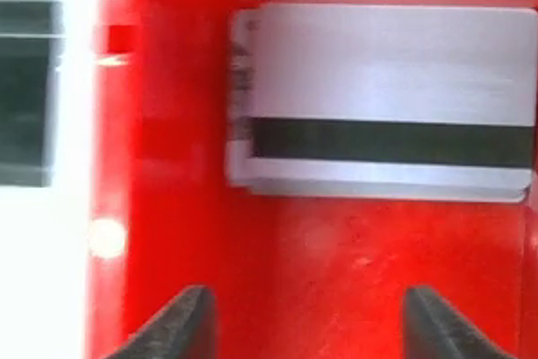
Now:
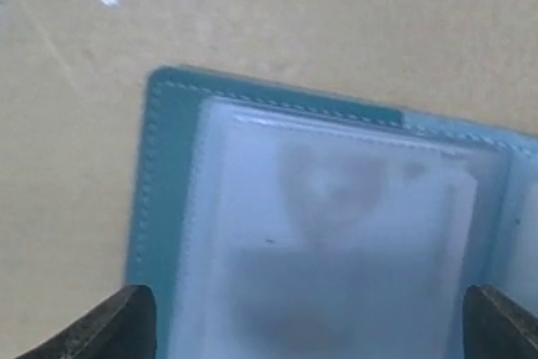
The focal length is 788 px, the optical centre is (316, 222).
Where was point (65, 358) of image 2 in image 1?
on the gripper
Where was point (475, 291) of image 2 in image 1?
on the gripper
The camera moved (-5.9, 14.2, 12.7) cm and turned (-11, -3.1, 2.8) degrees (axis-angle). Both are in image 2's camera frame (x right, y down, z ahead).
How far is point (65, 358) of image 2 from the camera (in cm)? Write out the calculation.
In image 1: it moves with the camera, so can't triangulate
Depth by eye ~ 10.4 cm
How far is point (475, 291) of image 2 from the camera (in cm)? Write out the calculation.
In image 1: it moves with the camera, so can't triangulate
Depth by eye ~ 14.3 cm
